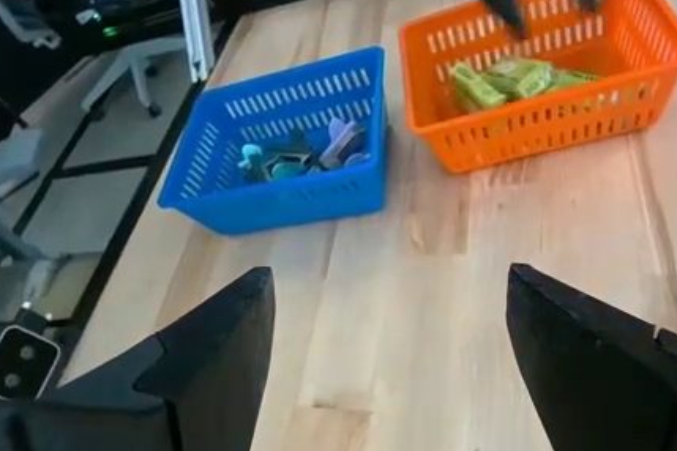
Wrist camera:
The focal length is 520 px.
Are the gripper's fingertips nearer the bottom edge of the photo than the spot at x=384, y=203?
Yep.
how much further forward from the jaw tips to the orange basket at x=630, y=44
Around 242mm to go.
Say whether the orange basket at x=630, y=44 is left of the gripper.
nope
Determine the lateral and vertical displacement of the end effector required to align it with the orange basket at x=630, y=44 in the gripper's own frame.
It's 165mm right and 37mm up.
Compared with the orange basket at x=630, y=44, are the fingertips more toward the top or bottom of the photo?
The fingertips are nearer the bottom of the photo than the orange basket at x=630, y=44.
